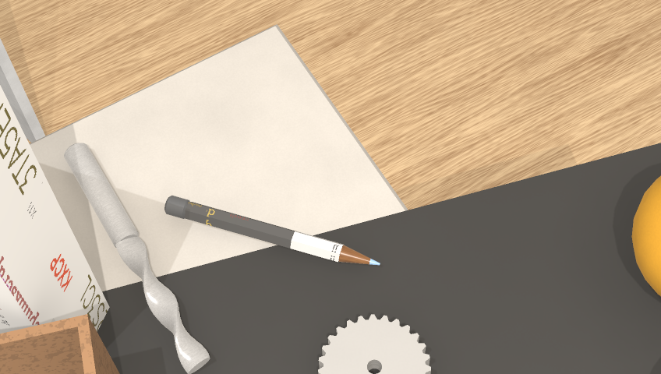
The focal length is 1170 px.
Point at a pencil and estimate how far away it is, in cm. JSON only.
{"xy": [263, 231], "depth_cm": 52.0}
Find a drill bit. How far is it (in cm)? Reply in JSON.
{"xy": [133, 252], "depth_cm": 51.7}
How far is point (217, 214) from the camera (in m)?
0.525
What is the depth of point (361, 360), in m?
0.487
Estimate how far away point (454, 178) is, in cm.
151.8
